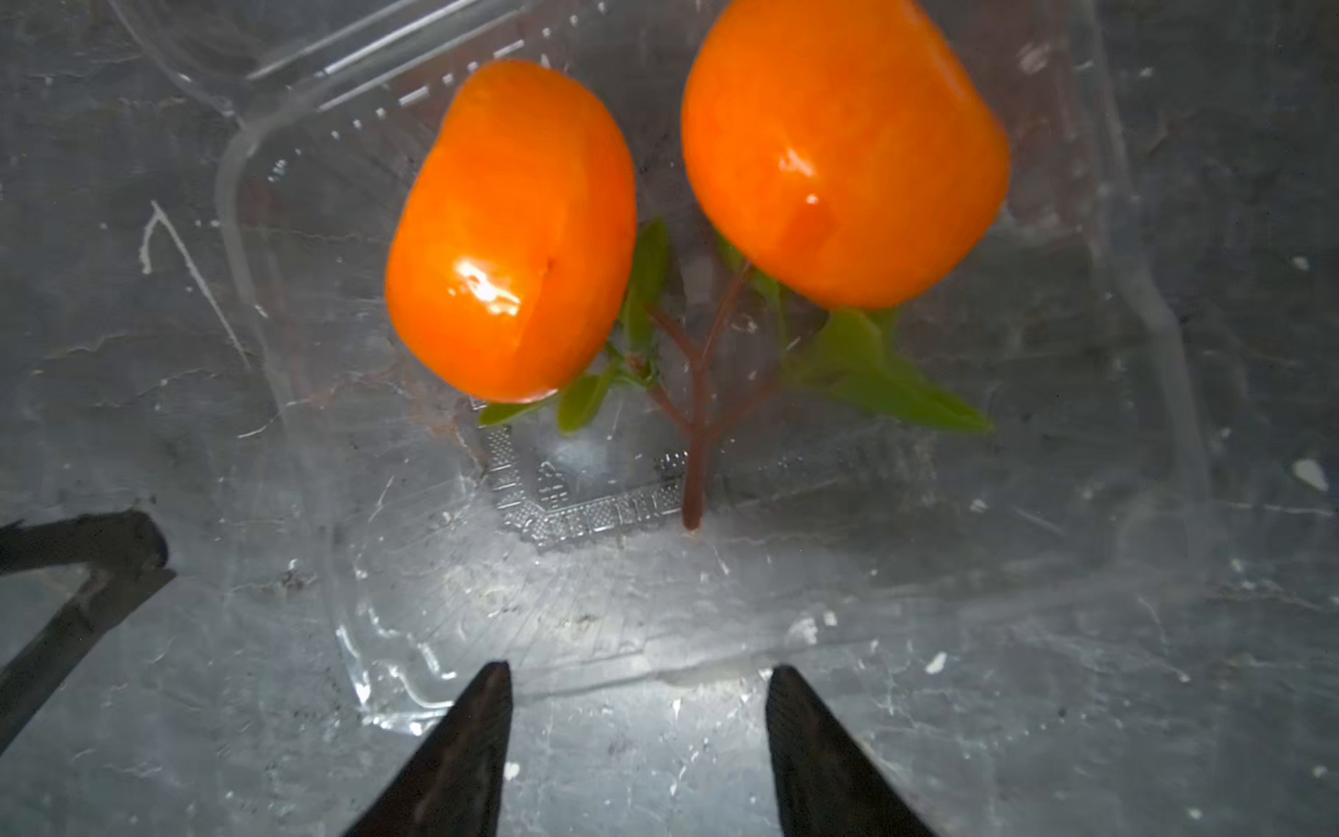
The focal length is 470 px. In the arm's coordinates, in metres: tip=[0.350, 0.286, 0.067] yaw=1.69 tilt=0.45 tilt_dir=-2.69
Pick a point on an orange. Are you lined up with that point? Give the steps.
Orange: at (509, 268)
Where the gripper would land: (675, 584)
Offset right in the image ≈ -0.024 m
Offset up in the image ≈ 0.076 m
Image right, in the arm's axes = (cos(yaw), sin(yaw)) = (cos(1.69), sin(1.69)) = (-0.119, 0.993)
Image up, in the arm's axes = (-sin(yaw), cos(yaw)) = (-0.993, -0.119)
Move = offset right · image right + offset up · image up = -0.024 · (-0.119, 0.993) + 0.076 · (-0.993, -0.119) = (-0.073, -0.033) m
Target = tip + move = (0.350, 0.286) + (-0.073, -0.033) = (0.277, 0.253) m
Distance to move = √((-0.073)² + (-0.033)²) = 0.080 m
Lined up (within 0.02 m)? 0.080 ≥ 0.02, so no
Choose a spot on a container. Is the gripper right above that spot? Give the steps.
Container: at (504, 542)
Where the gripper would land: (675, 584)
Offset right in the image ≈ -0.057 m
Offset up in the image ≈ 0.010 m
Image right, in the arm's axes = (cos(yaw), sin(yaw)) = (cos(1.69), sin(1.69)) = (-0.119, 0.993)
Image up, in the arm's axes = (-sin(yaw), cos(yaw)) = (-0.993, -0.119)
Move = offset right · image right + offset up · image up = -0.057 · (-0.119, 0.993) + 0.010 · (-0.993, -0.119) = (-0.003, -0.058) m
Target = tip + move = (0.350, 0.286) + (-0.003, -0.058) = (0.347, 0.228) m
Distance to move = √((-0.003)² + (-0.058)²) = 0.058 m
Lined up (within 0.02 m)? 0.058 ≥ 0.02, so no
